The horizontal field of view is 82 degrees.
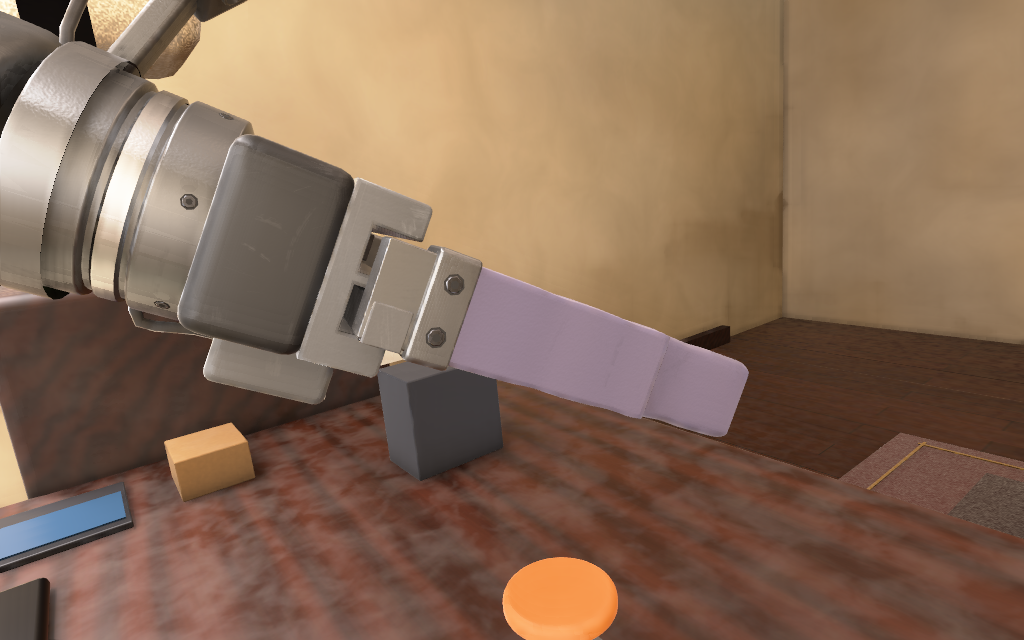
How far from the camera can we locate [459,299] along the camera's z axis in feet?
0.449

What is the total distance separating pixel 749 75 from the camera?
383.3cm

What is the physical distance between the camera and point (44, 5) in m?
0.402

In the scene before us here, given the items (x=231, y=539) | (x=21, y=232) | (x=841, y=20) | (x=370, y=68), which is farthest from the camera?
(x=841, y=20)

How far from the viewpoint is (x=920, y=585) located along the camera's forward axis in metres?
0.437

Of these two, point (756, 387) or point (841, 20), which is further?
point (841, 20)

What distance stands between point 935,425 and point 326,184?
2.972 metres

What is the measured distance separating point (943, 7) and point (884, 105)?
0.555 metres

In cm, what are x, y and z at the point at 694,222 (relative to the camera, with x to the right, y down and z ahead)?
(114.1, -60.9, 366.4)

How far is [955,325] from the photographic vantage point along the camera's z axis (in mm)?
3561

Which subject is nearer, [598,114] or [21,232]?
[21,232]

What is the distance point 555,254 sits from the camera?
118.39 inches

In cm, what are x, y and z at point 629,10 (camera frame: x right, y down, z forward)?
(62.6, -164.8, 312.2)

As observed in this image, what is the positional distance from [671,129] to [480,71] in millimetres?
1349

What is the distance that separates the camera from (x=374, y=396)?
3.232 ft

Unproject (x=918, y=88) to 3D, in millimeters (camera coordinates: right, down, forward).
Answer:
(2404, -1369, 3468)

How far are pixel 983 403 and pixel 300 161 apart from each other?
3.304 meters

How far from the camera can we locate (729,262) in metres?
3.941

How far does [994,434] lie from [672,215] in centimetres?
187.6

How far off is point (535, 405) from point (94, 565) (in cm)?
54.8

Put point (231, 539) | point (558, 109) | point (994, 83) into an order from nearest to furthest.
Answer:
point (231, 539) < point (558, 109) < point (994, 83)

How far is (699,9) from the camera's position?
11.353ft

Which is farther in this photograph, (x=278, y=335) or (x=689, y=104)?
(x=689, y=104)
